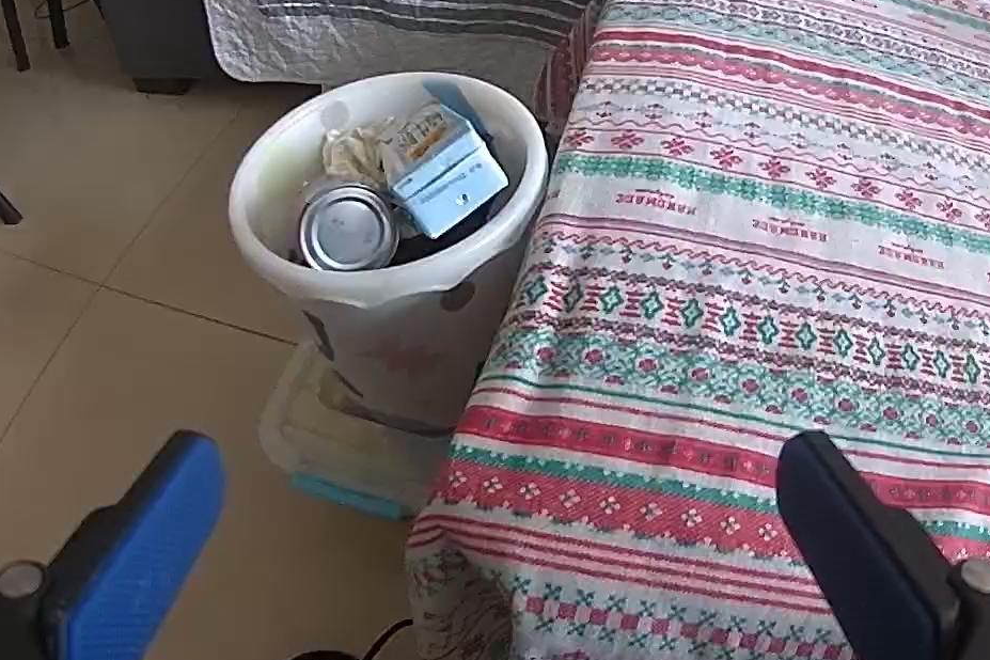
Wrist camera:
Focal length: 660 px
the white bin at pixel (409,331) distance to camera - 35.0 centimeters
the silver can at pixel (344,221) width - 4.9 centimeters
